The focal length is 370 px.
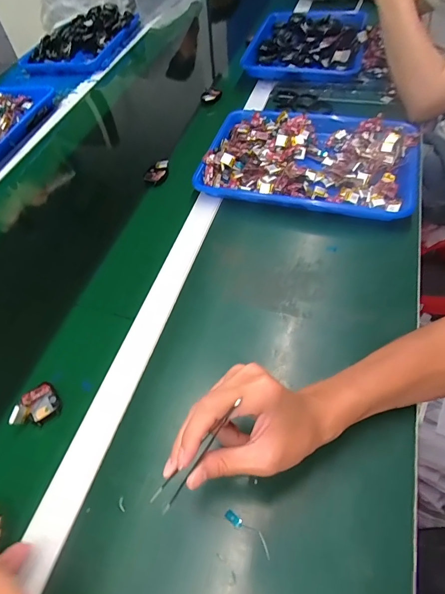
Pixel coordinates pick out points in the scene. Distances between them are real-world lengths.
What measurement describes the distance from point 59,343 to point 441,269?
1.424m

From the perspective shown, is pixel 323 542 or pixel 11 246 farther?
pixel 11 246

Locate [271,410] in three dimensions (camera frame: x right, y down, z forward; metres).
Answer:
(0.038, 0.088, 0.279)

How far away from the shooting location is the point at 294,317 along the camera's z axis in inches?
18.12

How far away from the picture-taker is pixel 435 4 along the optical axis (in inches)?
37.82

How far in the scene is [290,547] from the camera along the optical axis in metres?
0.310

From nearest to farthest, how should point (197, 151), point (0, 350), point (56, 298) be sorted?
1. point (197, 151)
2. point (0, 350)
3. point (56, 298)

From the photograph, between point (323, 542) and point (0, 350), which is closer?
point (323, 542)

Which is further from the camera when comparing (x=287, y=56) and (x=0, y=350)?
(x=0, y=350)

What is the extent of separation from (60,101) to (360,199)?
2.401 ft

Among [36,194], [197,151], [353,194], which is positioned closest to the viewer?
[353,194]

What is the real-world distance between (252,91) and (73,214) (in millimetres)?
947

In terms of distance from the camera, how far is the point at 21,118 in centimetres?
78.4

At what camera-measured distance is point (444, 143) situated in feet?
2.876

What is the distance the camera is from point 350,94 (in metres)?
0.783

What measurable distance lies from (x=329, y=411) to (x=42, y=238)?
4.796 feet

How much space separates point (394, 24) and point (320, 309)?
641 millimetres

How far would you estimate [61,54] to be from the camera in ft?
3.274

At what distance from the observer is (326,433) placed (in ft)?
1.027

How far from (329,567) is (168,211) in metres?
0.573

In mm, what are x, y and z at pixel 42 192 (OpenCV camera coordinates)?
(-619, -355, 1256)

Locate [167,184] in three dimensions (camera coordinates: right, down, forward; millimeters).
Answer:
(-97, -194, 646)

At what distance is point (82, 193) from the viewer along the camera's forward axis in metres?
1.498
